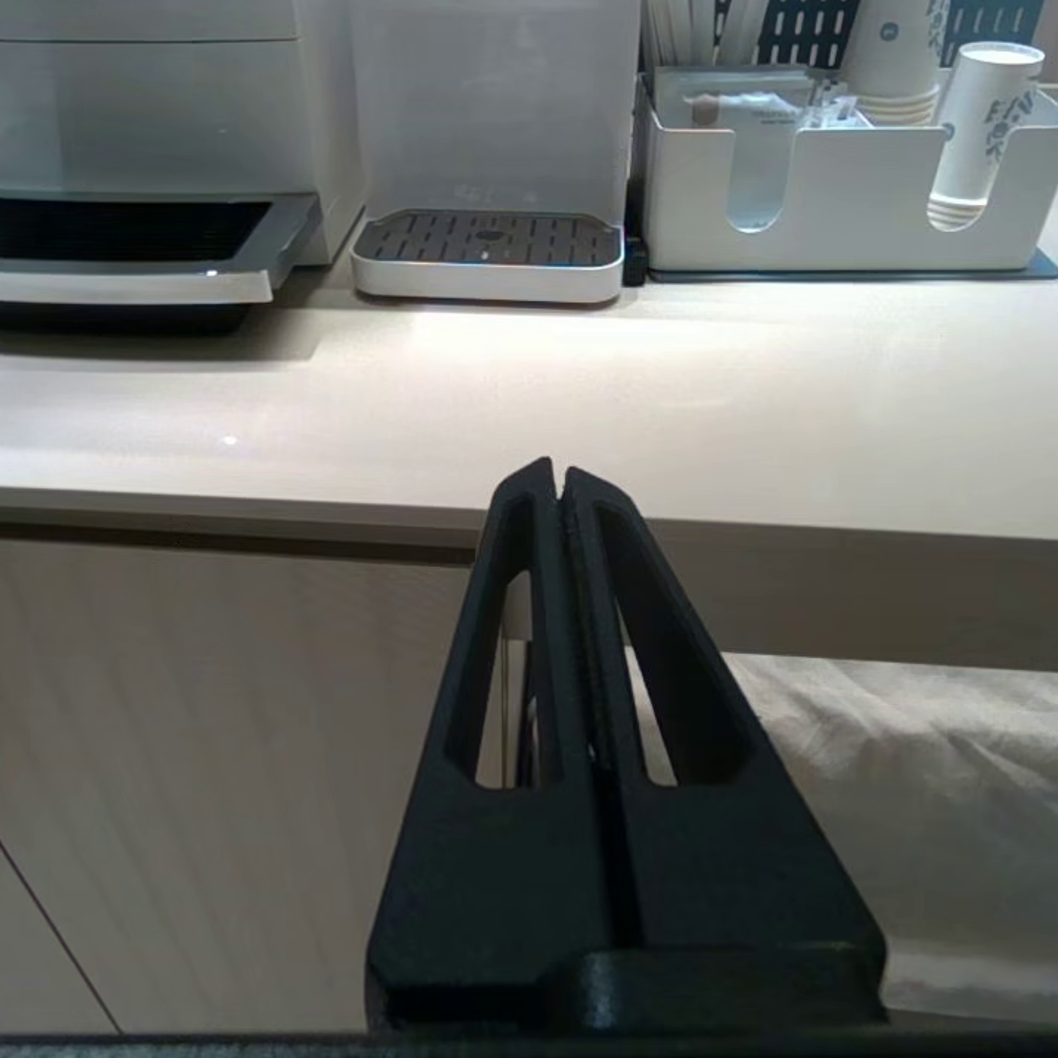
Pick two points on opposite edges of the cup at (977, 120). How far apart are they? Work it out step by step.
Real size ≈ 4.8 cm
Edges: (940, 106), (1009, 132)
Size in pixels = √((1009 − 940)² + (132 − 106)²) = 74 px
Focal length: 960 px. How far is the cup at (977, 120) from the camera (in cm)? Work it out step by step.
Distance = focal length × real size / size in pixels = 960 × 4.8 / 74 = 62.3 cm
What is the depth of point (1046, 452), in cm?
52.5
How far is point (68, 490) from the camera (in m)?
0.516
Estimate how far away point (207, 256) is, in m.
0.603
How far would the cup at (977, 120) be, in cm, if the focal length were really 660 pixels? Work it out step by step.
Distance = focal length × real size / size in pixels = 660 × 4.8 / 74 = 42.8 cm
